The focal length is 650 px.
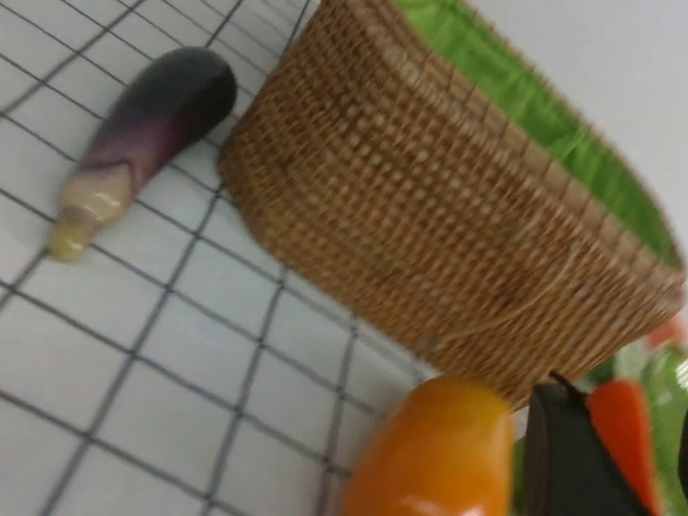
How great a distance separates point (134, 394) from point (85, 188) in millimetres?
85

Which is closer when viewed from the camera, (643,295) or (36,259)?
(36,259)

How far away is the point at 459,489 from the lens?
0.774ft

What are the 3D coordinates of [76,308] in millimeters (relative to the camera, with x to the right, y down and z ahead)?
(-101, 19, 252)

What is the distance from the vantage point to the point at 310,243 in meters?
0.326

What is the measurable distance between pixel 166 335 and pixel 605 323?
220 mm

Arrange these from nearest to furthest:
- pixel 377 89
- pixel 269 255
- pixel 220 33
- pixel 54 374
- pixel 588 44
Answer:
pixel 54 374, pixel 377 89, pixel 269 255, pixel 220 33, pixel 588 44

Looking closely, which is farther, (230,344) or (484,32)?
(484,32)

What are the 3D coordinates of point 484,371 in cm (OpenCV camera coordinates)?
(8.0, 6.5, 36.7)

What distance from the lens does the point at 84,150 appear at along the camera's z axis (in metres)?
0.289

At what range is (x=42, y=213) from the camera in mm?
272

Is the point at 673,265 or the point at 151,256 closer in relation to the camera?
the point at 151,256

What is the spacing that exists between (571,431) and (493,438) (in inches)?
7.02

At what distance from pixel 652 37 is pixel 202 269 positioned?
26.49 inches

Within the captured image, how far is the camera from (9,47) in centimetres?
33.0

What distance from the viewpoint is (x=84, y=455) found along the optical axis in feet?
0.711

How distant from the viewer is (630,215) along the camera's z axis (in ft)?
1.440

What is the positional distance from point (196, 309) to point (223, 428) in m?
0.057

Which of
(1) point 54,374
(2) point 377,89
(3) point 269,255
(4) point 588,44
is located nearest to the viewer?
(1) point 54,374

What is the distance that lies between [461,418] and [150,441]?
0.121 metres

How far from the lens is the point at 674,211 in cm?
88.6

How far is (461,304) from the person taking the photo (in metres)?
0.338

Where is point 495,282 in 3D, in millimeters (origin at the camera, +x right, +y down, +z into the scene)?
(77, 13, 326)
